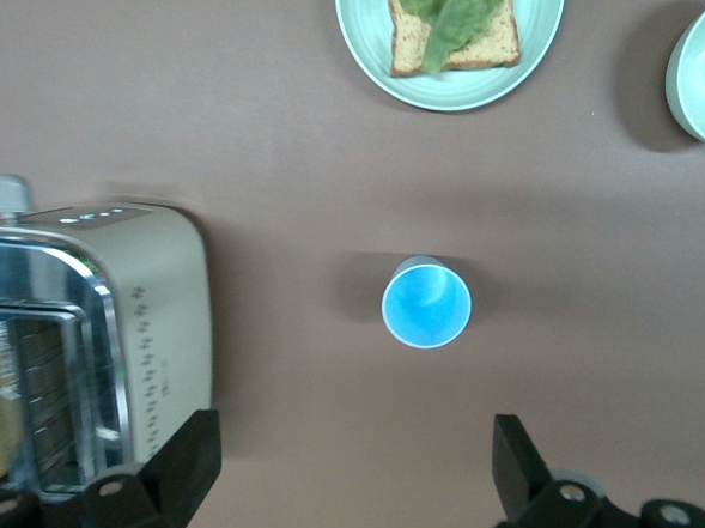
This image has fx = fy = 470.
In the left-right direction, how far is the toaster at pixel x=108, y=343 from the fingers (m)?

left: 0.179

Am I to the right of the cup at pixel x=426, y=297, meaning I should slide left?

Nope

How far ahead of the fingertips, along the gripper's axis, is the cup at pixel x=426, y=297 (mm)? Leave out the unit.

322

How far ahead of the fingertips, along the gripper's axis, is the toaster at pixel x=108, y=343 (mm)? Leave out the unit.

148

